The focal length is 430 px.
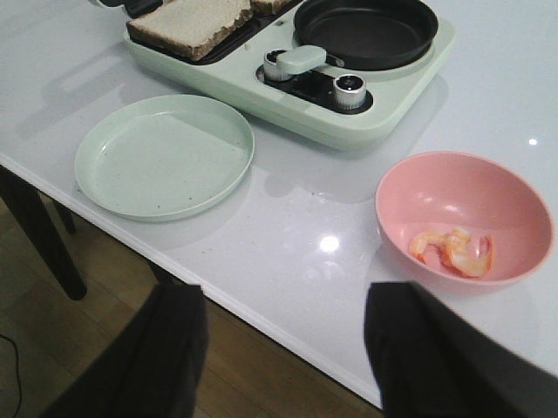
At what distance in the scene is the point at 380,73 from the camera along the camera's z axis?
46.7 cm

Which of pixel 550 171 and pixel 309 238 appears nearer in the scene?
pixel 309 238

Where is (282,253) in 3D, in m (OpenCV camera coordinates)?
(0.006, 0.050, 0.390)

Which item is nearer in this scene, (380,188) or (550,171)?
(380,188)

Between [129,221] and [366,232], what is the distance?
228mm

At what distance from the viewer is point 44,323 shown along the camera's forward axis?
118.6 cm

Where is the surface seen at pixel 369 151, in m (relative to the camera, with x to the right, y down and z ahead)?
(0.102, -0.053, 0.474)

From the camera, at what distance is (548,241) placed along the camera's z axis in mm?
324

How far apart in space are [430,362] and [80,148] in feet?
1.478

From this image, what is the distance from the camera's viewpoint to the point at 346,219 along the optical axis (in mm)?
415

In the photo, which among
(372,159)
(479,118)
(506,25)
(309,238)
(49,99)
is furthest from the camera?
(506,25)

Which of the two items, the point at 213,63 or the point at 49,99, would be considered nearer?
the point at 213,63

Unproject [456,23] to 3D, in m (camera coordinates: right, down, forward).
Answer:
(0.271, -0.265, 0.652)

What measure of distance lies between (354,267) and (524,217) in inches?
5.71

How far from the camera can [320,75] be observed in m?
0.463

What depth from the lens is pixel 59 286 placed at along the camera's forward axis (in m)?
1.259

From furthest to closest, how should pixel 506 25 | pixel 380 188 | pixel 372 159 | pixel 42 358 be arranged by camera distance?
pixel 42 358
pixel 506 25
pixel 372 159
pixel 380 188

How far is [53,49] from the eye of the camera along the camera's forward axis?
633mm

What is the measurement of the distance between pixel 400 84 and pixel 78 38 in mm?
486

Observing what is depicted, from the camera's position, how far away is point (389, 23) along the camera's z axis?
54.4 cm

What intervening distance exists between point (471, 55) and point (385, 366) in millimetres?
606

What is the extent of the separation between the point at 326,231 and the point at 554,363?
0.666 ft

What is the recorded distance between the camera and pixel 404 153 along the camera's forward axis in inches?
18.59
